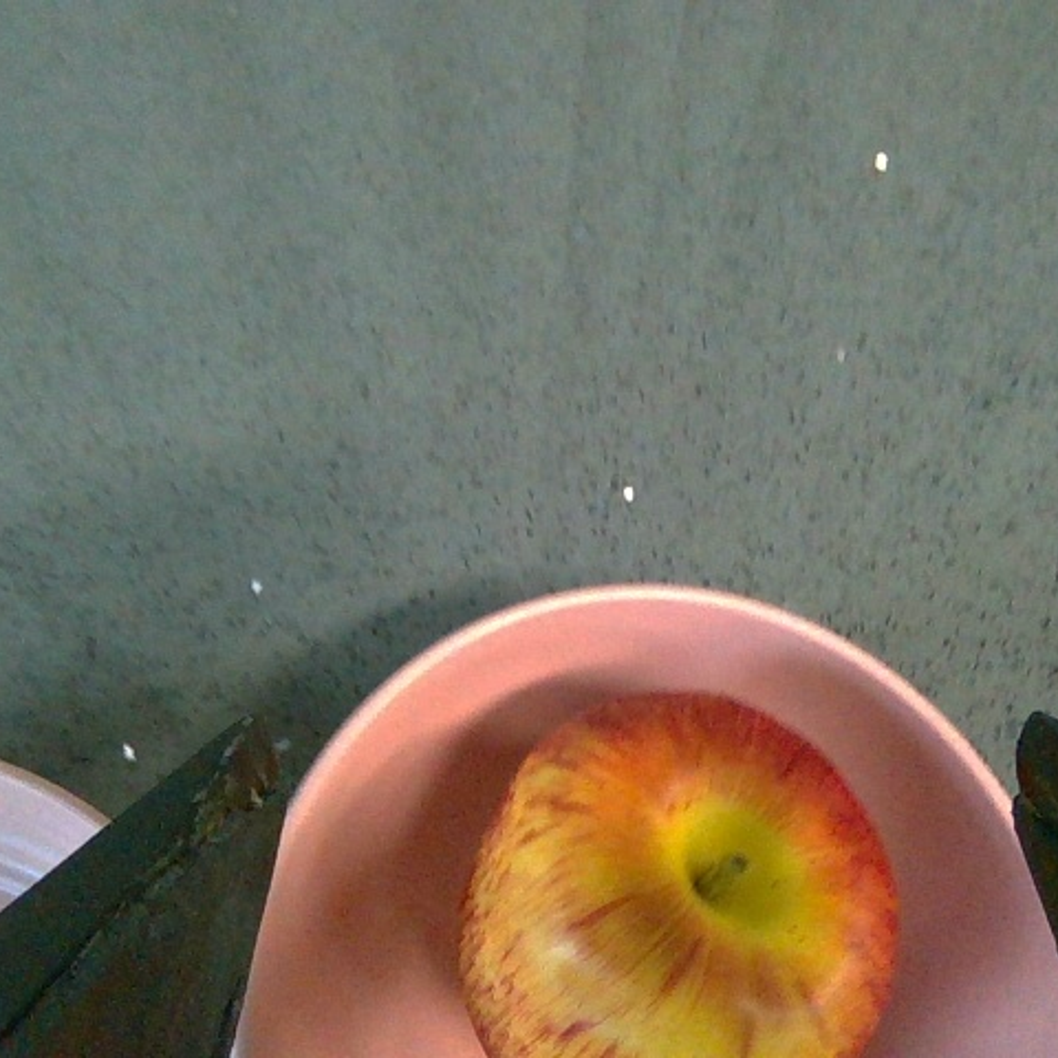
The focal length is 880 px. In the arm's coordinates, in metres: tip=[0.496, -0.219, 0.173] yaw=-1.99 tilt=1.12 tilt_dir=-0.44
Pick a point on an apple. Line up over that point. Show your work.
Apple: pixel (682, 891)
Spot straight below the gripper: (590, 833)
Error right in the picture ≈ 0.014 m
Error up in the picture ≈ -0.008 m
Picture right, in the arm's axes = (cos(yaw), sin(yaw)) = (cos(-1.99), sin(-1.99)) = (-0.407, -0.913)
Picture up, in the arm's axes = (-sin(yaw), cos(yaw)) = (0.913, -0.407)
Move = error right × picture right + error up × picture up = 0.014 × (-0.407, -0.913) + (-0.008) × (0.913, -0.407) = (-0.013, -0.010) m
Goal = tip + move = (0.496, -0.219) + (-0.013, -0.010) = (0.483, -0.229) m
Length of the move = √((-0.013)² + (-0.010)²) = 0.016 m
Lined up already (within 0.02 m)? 0.016 < 0.02, so yes
